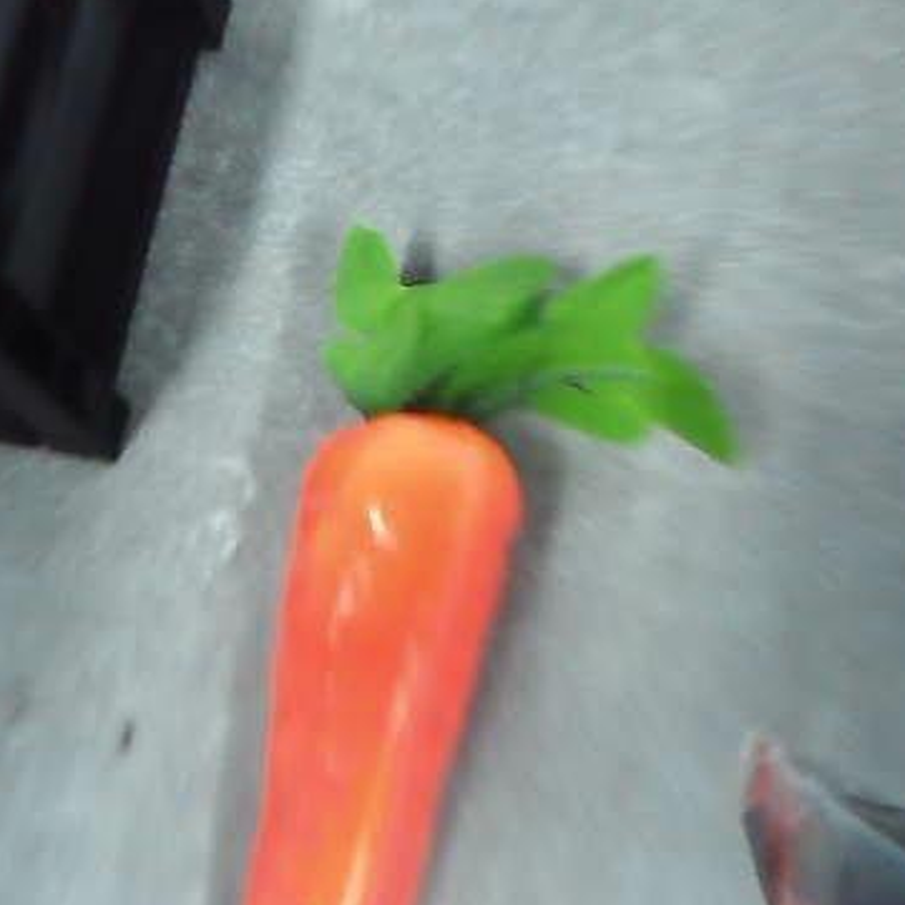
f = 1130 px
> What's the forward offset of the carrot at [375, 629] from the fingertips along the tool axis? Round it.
6cm along the approach axis.
